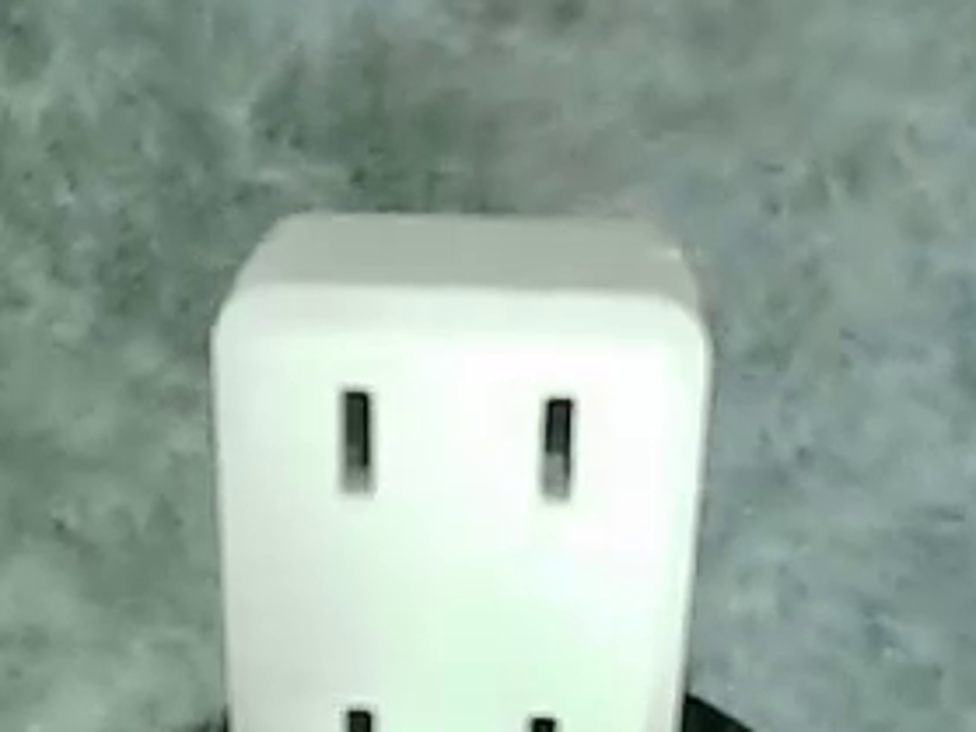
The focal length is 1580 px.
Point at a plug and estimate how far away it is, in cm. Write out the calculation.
Position in the image: (456, 404)
Opposite edges: (225, 598), (690, 598)
Size in pixels = 690 - 225 = 465 px
Actual size ~ 3.2 cm
Distance from the camera = focal length * actual size / size in pixels = 1580 * 3.2 / 465 = 10.9 cm
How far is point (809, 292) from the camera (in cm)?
13.8
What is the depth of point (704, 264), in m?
0.138
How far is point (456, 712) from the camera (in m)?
0.110
